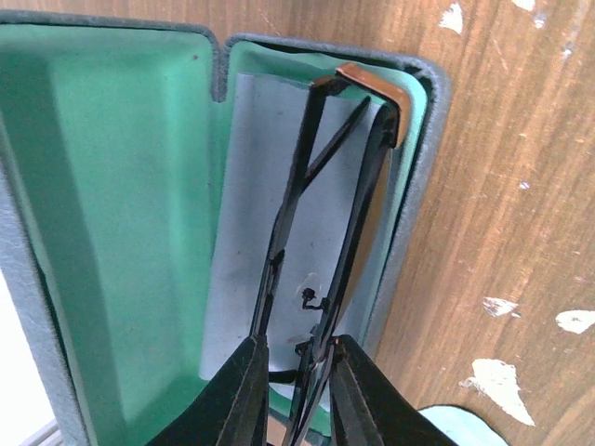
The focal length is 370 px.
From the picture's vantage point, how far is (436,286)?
0.391 feet

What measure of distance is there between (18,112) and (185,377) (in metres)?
0.126

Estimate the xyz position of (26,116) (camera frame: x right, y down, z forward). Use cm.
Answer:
(-5.7, -2.3, 7.6)

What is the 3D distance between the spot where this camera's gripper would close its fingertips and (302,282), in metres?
0.037

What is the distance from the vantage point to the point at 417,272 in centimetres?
12.1

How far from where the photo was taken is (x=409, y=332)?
0.132 meters

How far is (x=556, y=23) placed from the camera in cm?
7.9

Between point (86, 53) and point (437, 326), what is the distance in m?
0.129

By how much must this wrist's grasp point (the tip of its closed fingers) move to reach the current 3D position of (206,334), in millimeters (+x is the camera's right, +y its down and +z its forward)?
(-37, 10, 53)

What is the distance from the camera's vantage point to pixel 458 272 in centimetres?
11.3

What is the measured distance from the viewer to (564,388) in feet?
0.357

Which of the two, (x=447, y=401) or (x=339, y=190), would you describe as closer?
(x=339, y=190)

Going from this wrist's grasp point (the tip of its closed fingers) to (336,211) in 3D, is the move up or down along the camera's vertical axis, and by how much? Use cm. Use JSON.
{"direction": "up", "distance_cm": 3.9}

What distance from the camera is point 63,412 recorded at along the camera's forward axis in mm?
109

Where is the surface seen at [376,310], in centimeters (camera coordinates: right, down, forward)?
(2.6, 2.7, 11.7)

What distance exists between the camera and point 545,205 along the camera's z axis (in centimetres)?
9.3

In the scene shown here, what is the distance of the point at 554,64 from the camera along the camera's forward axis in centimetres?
8.1

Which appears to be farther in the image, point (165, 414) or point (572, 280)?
point (165, 414)

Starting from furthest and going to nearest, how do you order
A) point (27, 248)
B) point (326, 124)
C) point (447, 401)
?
1. point (447, 401)
2. point (326, 124)
3. point (27, 248)

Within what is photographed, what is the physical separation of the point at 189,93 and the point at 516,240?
10.5 cm

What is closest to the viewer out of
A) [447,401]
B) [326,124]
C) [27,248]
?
[27,248]

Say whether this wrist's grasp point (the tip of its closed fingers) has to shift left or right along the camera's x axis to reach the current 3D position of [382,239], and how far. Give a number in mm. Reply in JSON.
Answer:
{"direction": "right", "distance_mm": 24}

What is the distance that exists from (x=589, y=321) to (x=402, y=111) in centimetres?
7.7

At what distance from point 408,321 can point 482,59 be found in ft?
0.282

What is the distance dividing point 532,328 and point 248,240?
9.2 cm

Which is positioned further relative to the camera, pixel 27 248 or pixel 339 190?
pixel 339 190

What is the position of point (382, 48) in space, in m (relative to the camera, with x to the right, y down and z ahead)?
(0.024, -0.049, 0.100)
